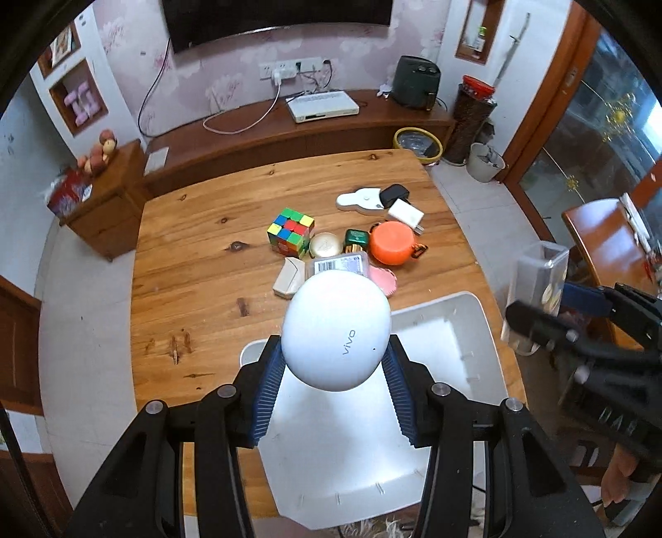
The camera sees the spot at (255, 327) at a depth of 359 millimeters.
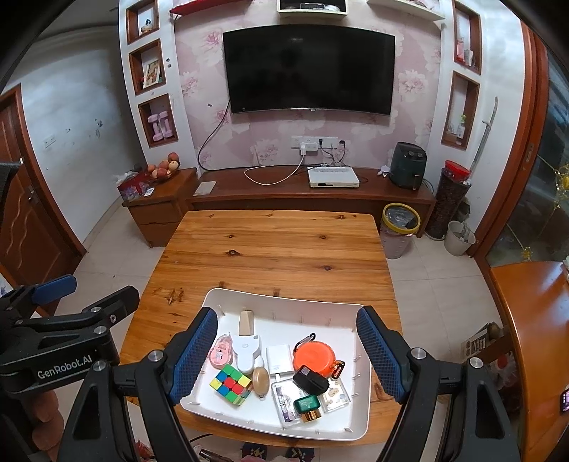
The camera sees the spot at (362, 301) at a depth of 469 millimeters.
